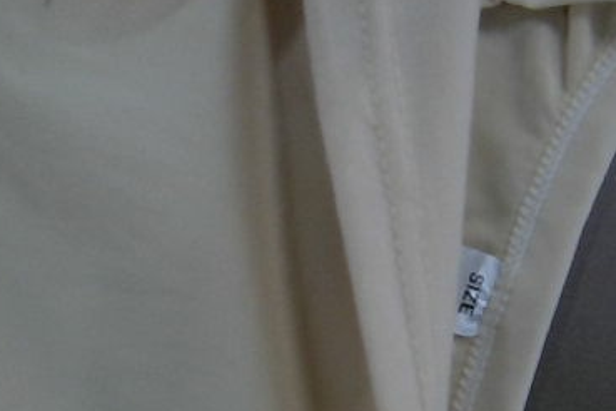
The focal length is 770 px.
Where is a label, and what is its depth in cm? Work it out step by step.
Location: (479, 269)
Endpoints: (473, 336), (481, 253)
Apparent span = √((481 - 473)² + (336 - 253)²) = 83 px
Physical span ≈ 2.0 cm
Distance = focal length · physical span / apparent span = 770 · 2.0 / 83 = 18.6 cm
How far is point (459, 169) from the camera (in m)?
0.176
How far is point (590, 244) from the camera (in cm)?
18.6
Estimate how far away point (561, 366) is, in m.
0.183
